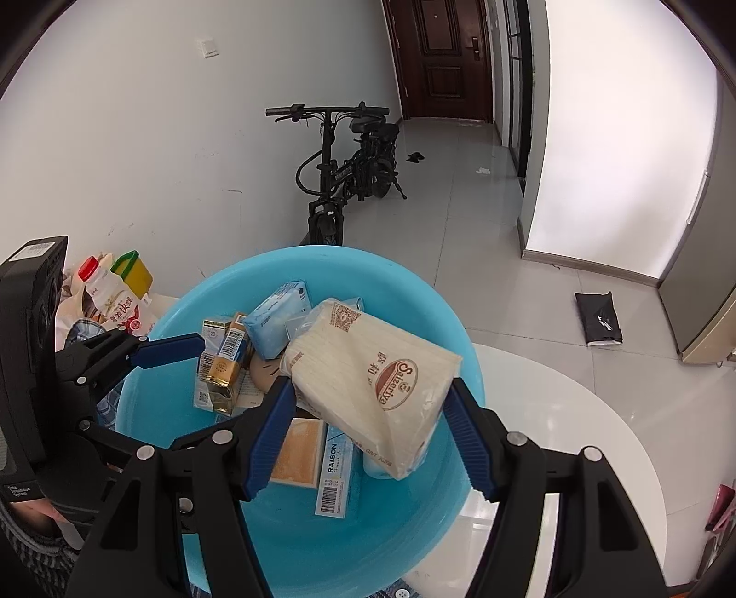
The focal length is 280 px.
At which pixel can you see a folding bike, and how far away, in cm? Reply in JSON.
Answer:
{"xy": [345, 170], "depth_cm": 127.4}

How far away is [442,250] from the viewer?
146.7 cm

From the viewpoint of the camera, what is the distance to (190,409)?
24.5 centimetres

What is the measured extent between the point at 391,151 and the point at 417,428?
6.104ft

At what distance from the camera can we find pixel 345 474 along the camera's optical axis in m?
0.18

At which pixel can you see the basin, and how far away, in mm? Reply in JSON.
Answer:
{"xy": [414, 520], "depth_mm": 117}

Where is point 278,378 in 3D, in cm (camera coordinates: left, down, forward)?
(3.7, 2.9, 11.2)

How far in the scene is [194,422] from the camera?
246 mm

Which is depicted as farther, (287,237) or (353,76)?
(353,76)

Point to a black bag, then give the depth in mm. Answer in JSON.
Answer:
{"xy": [598, 318], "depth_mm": 966}

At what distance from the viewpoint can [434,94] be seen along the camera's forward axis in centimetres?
279.6

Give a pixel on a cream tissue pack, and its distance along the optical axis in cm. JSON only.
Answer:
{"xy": [373, 368], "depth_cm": 11.3}

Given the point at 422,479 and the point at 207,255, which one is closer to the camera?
the point at 422,479

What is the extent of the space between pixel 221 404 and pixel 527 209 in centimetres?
153.5

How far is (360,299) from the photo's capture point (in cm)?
25.6

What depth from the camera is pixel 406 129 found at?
288.2 centimetres

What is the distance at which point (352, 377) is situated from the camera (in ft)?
0.37

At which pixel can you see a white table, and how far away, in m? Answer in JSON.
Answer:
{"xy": [571, 414], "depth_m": 0.227}

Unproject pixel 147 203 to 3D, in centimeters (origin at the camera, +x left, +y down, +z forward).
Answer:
(72.2, -34.8, 67.5)

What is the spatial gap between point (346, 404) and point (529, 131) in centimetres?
231.9

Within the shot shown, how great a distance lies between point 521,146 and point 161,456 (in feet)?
7.94

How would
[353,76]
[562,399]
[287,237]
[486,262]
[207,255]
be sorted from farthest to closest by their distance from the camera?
[353,76] → [287,237] → [486,262] → [207,255] → [562,399]
